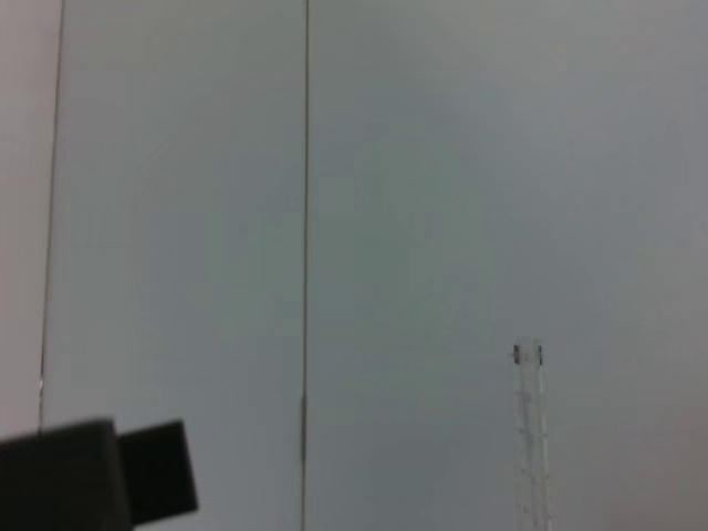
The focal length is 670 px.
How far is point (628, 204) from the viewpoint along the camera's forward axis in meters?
0.358

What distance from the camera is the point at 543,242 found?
385 mm

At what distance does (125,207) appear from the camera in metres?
0.649

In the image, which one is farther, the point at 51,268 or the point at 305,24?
the point at 51,268

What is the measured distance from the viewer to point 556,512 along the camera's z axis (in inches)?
14.67

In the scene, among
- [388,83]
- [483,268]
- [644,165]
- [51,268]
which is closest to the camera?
[644,165]

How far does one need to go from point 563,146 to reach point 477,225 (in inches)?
2.67

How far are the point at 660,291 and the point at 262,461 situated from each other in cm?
31.6

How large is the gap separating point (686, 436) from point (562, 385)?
65mm

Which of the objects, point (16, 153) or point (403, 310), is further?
point (16, 153)

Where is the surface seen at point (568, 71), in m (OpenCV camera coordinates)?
(0.117, -0.111, 0.382)

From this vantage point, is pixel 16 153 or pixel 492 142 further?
pixel 16 153

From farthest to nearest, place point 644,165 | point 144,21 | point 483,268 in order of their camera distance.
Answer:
point 144,21, point 483,268, point 644,165

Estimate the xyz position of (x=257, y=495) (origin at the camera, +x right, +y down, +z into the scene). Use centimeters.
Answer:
(-8.0, 17.5, 51.8)

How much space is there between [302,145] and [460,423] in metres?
0.236

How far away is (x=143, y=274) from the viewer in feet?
2.056

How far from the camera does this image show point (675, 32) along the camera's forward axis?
34.9 cm

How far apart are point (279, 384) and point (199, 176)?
0.199 m

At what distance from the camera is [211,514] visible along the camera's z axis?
0.551 metres

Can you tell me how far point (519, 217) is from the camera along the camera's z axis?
15.54 inches

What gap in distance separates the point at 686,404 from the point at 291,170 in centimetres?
31.2

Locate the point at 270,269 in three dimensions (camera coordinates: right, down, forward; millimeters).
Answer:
(-71, 2, 521)

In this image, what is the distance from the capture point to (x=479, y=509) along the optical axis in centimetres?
40.1
